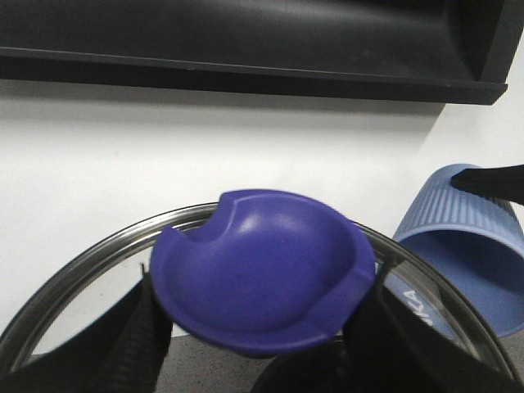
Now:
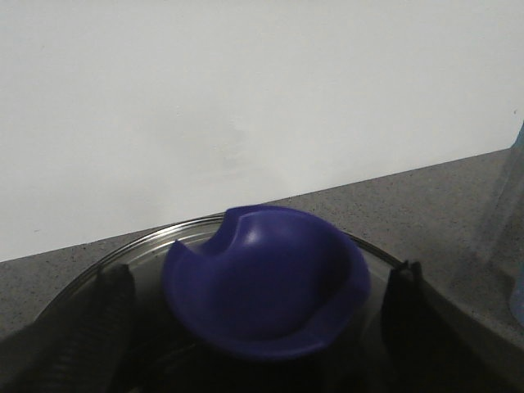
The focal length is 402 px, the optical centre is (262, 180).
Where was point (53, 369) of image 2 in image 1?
on the gripper
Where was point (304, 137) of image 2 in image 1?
hidden
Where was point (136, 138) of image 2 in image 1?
hidden
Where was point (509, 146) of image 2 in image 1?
out of view
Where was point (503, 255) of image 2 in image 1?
out of view
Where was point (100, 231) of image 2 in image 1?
hidden
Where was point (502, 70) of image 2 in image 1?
out of view
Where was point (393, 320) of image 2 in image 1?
on the gripper
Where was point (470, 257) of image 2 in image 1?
out of view
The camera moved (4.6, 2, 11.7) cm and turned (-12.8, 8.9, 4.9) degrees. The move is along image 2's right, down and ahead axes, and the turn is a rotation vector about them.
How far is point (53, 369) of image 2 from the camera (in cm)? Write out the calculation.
Same point in image 1: it moves with the camera, so can't triangulate
Depth ~ 7.2 cm
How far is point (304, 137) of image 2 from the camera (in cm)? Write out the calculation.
Same point in image 1: hidden, so can't triangulate
Depth ~ 45.9 cm
